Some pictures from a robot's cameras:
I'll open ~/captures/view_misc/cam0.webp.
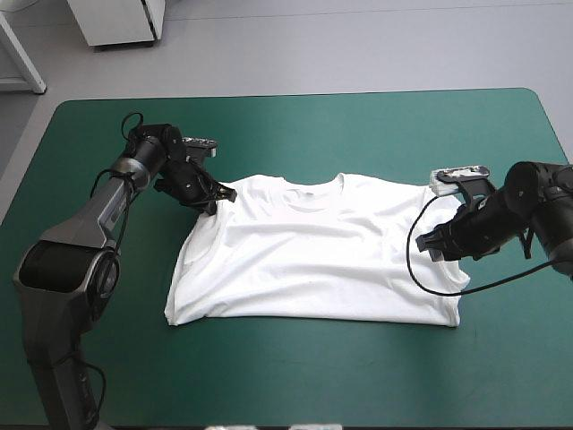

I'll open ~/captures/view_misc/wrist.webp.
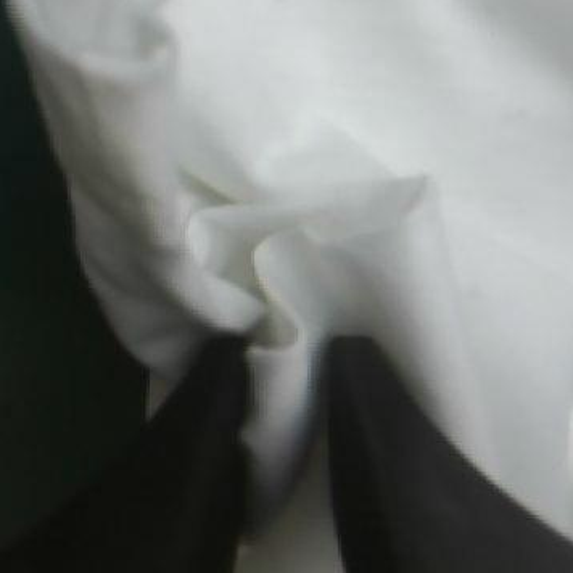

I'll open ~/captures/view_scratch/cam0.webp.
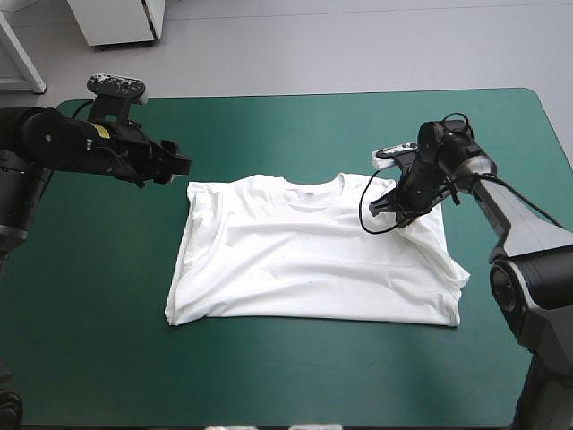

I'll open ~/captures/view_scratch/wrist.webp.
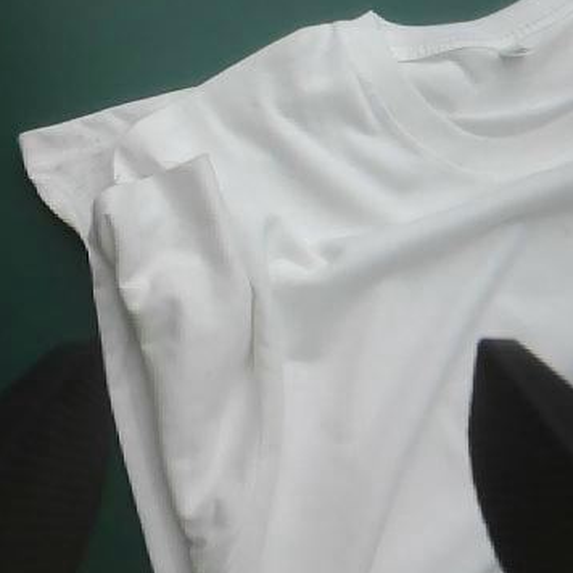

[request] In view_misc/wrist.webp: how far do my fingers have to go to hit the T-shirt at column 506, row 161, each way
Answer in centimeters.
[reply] 3.6 to the right, 2.8 up, 2.7 forward
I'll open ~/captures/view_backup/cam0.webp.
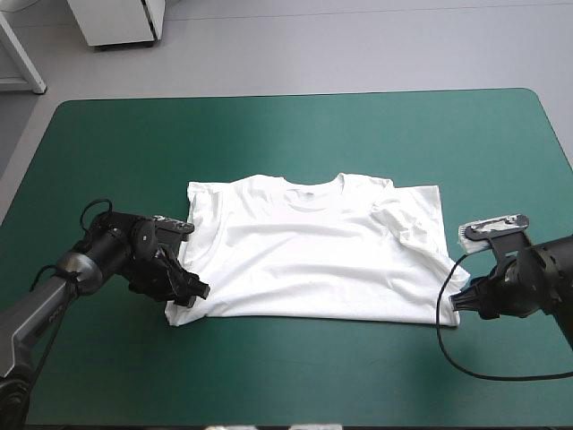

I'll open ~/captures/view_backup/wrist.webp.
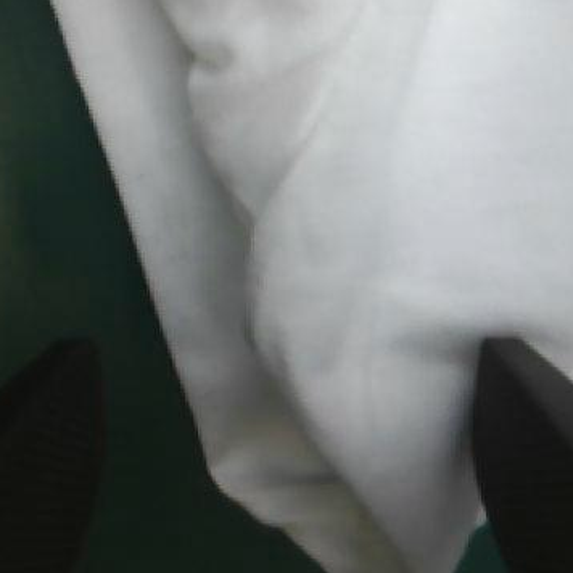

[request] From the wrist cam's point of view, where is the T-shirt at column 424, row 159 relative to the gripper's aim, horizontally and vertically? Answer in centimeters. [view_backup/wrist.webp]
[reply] 1.8 to the right, 3.5 up
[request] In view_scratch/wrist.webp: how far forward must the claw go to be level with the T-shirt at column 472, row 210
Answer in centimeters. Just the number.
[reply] 27.5
